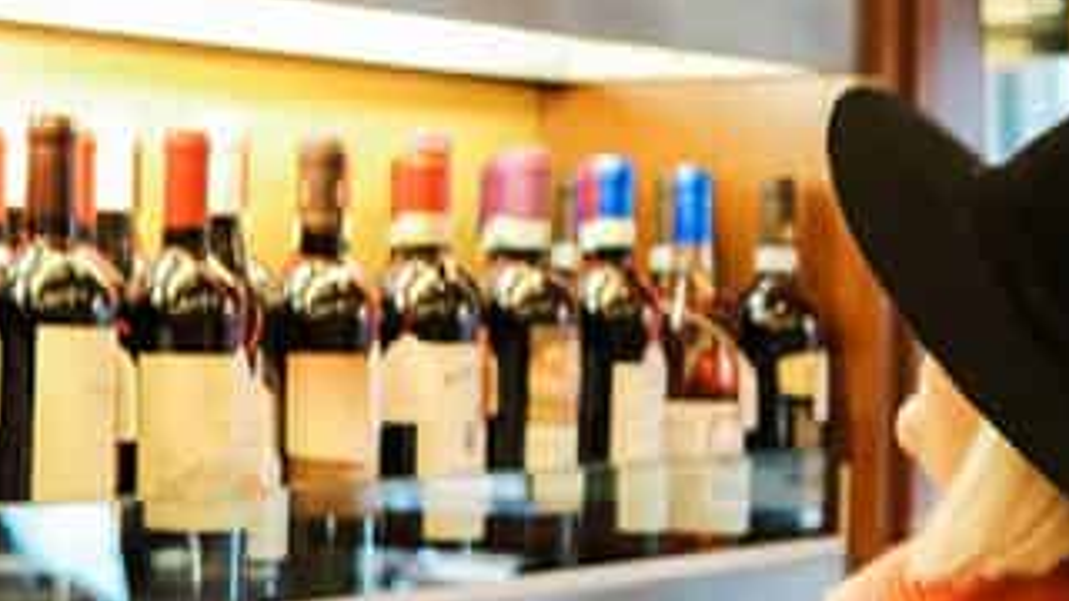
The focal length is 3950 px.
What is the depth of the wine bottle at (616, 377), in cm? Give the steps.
Edge pixels: (619, 156), (626, 550)
True span ~ 32.4 cm
Span in pixels = sqrt((626 - 619)**2 + (550 - 156)**2) = 394 px
Distance = focal length * true span / span in pixels = 3950 * 32.4 / 394 = 324.8 cm
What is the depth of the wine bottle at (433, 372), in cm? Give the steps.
Edge pixels: (433, 140), (433, 552)
True span ~ 30.7 cm
Span in pixels = 552 - 140 = 412 px
Distance = focal length * true span / span in pixels = 3950 * 30.7 / 412 = 294.3 cm
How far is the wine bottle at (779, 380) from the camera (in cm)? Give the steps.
Edge pixels: (772, 180), (800, 537)
True span ~ 31.1 cm
Span in pixels = sqrt((800 - 772)**2 + (537 - 180)**2) = 358 px
Distance = focal length * true span / span in pixels = 3950 * 31.1 / 358 = 343.1 cm
